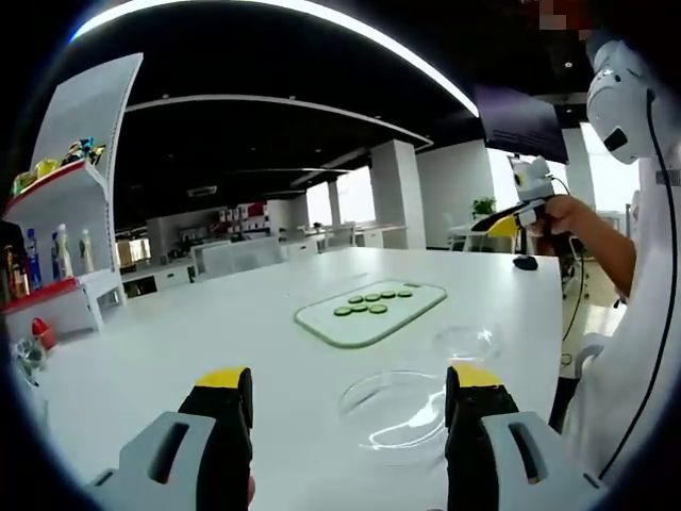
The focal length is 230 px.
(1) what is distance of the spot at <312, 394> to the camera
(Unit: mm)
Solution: 208mm
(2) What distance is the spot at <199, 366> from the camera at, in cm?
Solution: 25.1cm
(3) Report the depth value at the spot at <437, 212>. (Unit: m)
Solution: 5.037m
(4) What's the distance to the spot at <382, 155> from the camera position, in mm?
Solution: 4540mm
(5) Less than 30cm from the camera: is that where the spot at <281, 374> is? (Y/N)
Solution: Y
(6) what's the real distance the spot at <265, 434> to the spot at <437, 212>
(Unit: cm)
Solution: 553.7cm
